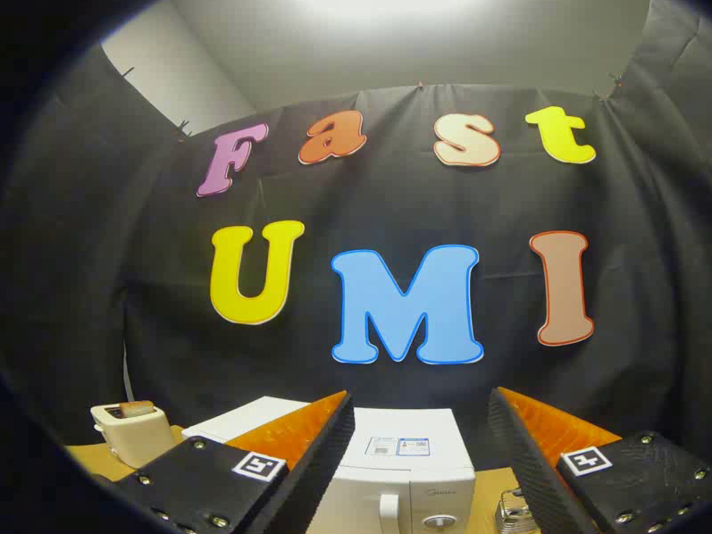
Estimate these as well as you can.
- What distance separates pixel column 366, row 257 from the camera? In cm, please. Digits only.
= 66.8
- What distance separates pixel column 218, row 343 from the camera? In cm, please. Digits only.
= 72.4
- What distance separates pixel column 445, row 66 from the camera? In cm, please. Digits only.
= 152.4
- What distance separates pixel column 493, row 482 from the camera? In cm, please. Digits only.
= 36.1
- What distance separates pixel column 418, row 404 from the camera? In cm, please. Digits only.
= 55.0
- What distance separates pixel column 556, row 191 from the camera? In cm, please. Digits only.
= 57.3
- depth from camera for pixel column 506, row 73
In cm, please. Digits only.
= 143.2
